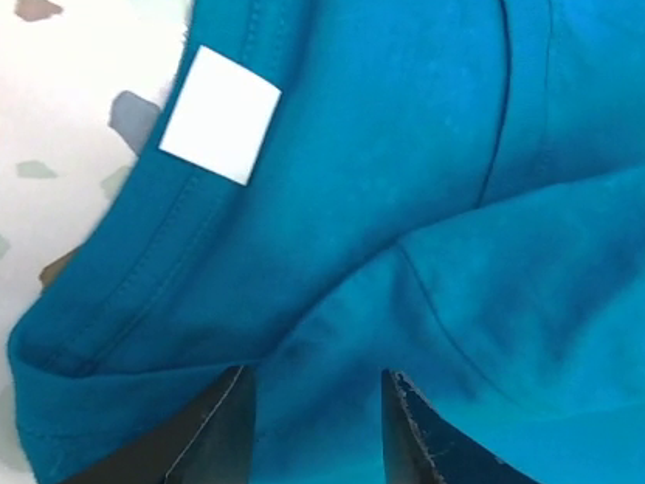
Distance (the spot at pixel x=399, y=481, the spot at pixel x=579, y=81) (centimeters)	15.1
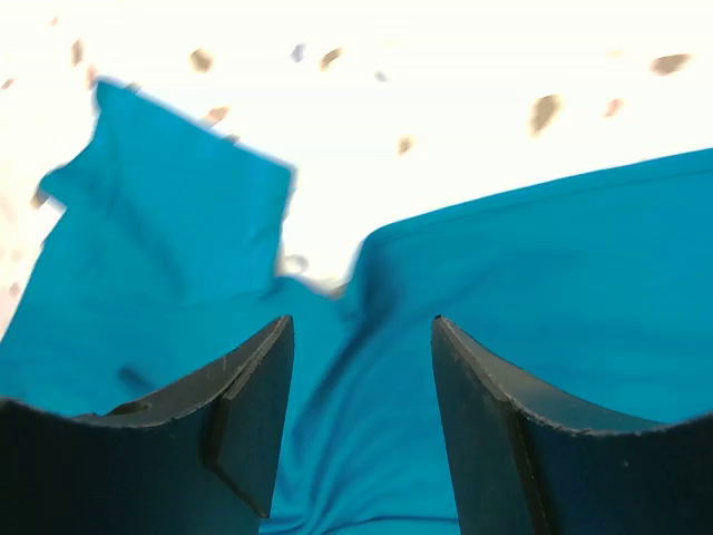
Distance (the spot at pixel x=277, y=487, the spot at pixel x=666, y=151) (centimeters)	28.7
